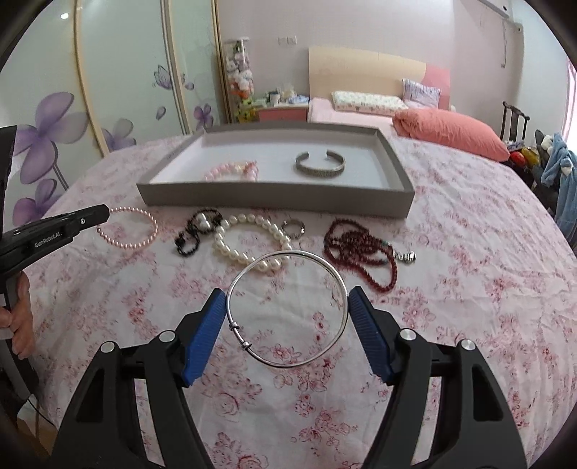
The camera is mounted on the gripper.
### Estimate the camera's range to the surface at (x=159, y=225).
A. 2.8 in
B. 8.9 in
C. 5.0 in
B

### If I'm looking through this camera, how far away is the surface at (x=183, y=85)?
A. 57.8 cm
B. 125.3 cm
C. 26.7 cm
B

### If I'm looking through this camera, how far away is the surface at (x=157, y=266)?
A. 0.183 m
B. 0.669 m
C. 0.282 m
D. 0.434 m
A

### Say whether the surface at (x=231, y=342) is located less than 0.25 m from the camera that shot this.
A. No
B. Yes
B

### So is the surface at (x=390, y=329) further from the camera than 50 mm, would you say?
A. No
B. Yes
B

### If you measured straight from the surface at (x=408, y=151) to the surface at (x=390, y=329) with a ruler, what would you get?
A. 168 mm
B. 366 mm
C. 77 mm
B

